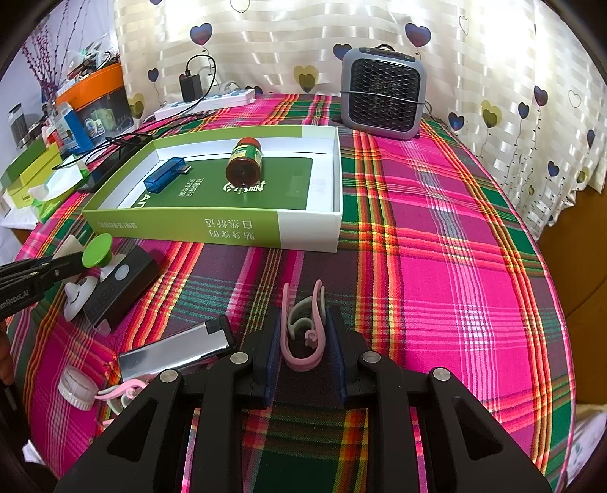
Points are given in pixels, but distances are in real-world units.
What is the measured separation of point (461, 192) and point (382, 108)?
15.1 centimetres

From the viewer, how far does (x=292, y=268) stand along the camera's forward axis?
15.0 cm

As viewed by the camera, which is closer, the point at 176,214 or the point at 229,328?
the point at 229,328

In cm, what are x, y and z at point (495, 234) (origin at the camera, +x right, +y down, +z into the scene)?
(19.1, -2.0, 17.1)

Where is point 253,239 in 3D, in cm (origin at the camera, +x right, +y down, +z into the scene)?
(-3.2, -1.0, 15.5)

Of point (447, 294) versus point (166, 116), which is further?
point (166, 116)

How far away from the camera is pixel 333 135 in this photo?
0.740 ft

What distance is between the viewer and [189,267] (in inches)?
5.96

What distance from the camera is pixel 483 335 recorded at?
0.11 metres

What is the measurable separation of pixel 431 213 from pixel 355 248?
0.294 ft

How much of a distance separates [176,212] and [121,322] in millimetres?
87

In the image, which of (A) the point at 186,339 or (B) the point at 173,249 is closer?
(A) the point at 186,339

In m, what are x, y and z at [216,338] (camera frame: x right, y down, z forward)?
(-0.044, 0.044, 0.110)

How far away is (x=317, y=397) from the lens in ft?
0.33

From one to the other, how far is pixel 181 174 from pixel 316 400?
0.828ft

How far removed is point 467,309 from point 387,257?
6.9cm

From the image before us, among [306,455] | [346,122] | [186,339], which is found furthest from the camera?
[346,122]

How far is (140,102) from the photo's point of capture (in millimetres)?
408

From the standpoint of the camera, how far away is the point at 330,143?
23.4 cm

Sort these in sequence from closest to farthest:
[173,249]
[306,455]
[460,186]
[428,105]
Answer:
[306,455]
[173,249]
[460,186]
[428,105]

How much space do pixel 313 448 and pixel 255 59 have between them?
0.66m

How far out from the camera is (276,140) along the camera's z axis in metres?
0.24

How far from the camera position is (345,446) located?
8.2cm
